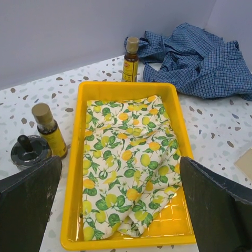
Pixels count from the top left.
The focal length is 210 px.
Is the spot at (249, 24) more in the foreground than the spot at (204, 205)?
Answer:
no
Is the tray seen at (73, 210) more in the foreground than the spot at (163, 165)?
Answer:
yes
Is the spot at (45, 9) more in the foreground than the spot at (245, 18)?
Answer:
yes
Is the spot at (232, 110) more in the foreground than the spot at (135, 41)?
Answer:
no
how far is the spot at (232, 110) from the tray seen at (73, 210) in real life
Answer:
19.5 inches
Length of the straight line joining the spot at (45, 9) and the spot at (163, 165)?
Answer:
18.7 inches
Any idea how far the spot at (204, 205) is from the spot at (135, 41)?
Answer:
17.9 inches
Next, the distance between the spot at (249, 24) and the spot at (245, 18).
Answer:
1.0 inches
